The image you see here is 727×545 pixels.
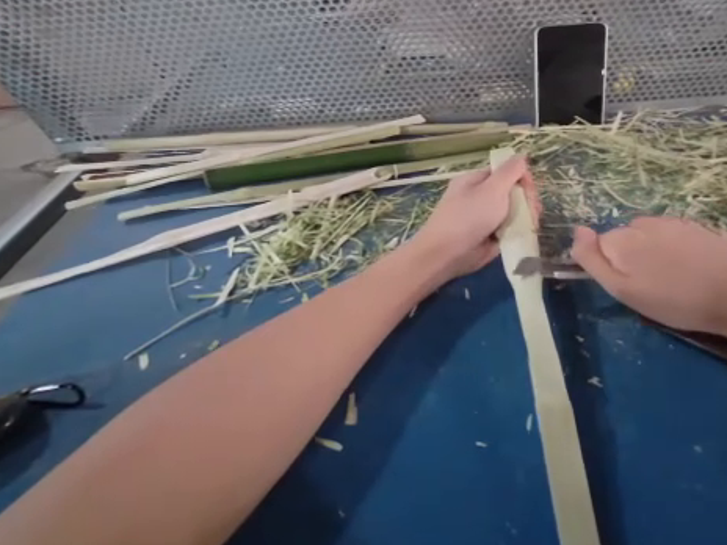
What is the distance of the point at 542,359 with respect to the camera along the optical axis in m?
0.303

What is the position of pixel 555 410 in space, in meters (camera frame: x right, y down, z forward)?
(0.105, 0.096, 0.285)

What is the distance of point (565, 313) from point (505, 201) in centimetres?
11.7

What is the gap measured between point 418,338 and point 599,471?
0.139m

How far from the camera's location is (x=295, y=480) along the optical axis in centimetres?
31.9

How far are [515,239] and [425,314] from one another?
9.9 centimetres

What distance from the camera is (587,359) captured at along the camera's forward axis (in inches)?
12.96

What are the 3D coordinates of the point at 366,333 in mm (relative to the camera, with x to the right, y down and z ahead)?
(4, 49, 334)

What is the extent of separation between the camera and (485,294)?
379mm

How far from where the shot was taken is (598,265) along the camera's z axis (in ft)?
1.028

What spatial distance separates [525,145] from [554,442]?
1.262 feet

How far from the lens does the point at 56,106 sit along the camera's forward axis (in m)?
0.607

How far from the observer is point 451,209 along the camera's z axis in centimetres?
35.5

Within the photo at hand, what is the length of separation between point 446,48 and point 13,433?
0.695 meters

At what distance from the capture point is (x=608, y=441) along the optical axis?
0.293m

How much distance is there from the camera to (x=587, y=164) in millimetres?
477

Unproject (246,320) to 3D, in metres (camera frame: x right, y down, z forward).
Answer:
(-0.086, 0.044, 0.410)
